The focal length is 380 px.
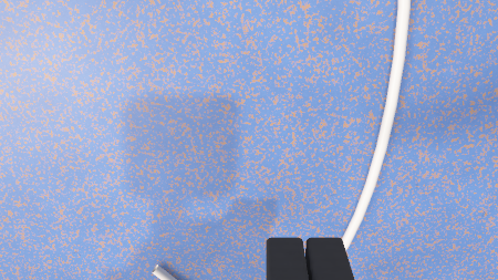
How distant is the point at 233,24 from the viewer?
5.76 inches

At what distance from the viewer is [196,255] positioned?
18.7cm

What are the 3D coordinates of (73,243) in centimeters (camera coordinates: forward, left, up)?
(18.9, 8.4, -5.0)

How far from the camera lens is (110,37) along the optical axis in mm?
151

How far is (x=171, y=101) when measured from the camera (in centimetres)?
15.9

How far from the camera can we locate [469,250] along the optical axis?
0.177 m

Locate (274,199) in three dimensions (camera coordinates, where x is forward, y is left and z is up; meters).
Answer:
(0.174, -0.012, -0.027)

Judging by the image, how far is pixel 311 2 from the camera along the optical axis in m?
0.141

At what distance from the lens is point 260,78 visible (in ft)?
0.504

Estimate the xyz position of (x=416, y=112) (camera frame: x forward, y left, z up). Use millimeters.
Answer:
(154, -70, 12)

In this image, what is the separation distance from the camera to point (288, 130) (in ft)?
0.528

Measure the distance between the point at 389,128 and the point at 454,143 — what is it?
3.1 cm

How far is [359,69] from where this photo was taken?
0.490ft
